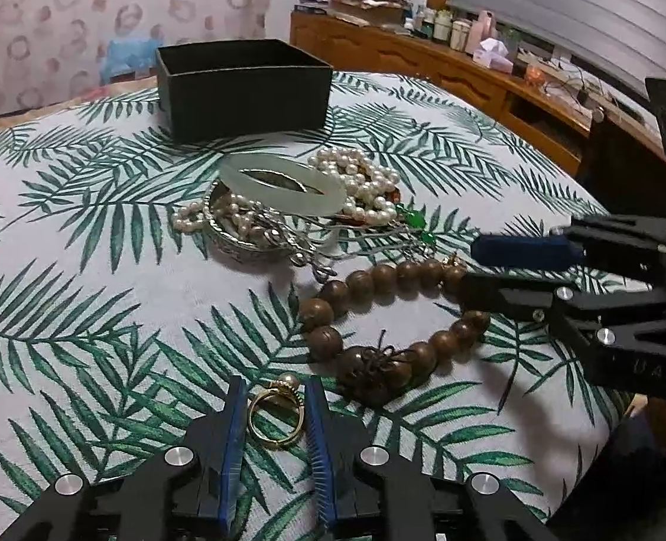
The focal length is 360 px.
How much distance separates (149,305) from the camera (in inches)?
5.67

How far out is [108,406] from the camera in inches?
4.28

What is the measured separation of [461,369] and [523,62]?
1.73 m

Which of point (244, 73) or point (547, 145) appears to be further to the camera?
point (547, 145)

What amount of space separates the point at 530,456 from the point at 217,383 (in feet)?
0.45

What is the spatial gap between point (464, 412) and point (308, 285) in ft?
0.30

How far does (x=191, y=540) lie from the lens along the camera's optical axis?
3.33 inches

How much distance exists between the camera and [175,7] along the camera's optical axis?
1503mm

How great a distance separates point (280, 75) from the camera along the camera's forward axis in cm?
24.1

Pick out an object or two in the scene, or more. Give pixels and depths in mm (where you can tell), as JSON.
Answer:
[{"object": "brown wooden bead bracelet", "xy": [387, 320]}, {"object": "pearl", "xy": [275, 415], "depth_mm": 122}, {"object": "wooden sideboard", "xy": [484, 72], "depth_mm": 1136}]

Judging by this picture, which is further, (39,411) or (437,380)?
(437,380)

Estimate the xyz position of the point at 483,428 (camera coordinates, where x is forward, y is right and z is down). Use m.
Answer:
(0.133, 0.065, 0.064)

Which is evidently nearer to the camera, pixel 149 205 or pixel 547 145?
pixel 149 205

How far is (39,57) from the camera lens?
3.919 ft

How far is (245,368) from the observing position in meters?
0.13

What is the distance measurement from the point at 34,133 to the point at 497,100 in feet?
4.50

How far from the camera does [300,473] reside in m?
0.11

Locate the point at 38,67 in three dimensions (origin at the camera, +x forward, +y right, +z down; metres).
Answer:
(1.223, -1.486, -1.147)
